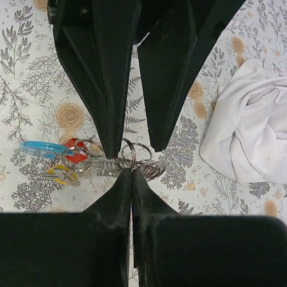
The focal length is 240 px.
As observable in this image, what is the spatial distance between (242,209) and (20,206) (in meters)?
0.377

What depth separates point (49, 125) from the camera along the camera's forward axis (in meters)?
0.309

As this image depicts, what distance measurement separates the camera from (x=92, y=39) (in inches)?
4.97

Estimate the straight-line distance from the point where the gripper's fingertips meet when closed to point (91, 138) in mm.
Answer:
195

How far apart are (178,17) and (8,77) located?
0.851 ft

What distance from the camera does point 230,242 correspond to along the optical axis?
3.2 cm

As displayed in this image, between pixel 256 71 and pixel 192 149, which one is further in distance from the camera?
pixel 256 71

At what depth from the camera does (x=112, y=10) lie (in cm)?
9.3

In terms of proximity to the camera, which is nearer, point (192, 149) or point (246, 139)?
point (192, 149)

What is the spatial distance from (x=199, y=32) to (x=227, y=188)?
367mm

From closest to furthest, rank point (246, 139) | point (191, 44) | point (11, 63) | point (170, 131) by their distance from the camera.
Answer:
point (191, 44) < point (170, 131) < point (11, 63) < point (246, 139)

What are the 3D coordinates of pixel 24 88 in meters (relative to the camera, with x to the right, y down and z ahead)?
(-0.157, -0.073, 0.302)

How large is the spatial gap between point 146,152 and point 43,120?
6.25 inches

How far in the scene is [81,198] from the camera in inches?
12.25

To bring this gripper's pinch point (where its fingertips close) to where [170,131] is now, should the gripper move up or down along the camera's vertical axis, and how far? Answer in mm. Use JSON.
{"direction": "up", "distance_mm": 28}

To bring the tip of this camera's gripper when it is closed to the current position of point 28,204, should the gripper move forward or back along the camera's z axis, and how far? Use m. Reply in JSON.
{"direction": "forward", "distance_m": 0.132}

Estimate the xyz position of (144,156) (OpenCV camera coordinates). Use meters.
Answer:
(0.001, 0.020, 0.366)

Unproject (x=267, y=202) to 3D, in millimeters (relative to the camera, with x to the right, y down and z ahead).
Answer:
(248, 118, 475)

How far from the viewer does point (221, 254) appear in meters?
0.031

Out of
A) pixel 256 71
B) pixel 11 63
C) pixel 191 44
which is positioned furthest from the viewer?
pixel 256 71

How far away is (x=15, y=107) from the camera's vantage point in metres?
0.293

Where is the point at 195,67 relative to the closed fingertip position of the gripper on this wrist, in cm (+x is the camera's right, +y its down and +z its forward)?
(3.6, -6.2, -1.9)

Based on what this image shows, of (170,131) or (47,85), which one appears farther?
(47,85)

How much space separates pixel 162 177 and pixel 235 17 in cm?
41.3

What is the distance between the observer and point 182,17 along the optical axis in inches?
4.80

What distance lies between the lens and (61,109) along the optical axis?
32.0 centimetres

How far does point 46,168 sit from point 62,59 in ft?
0.627
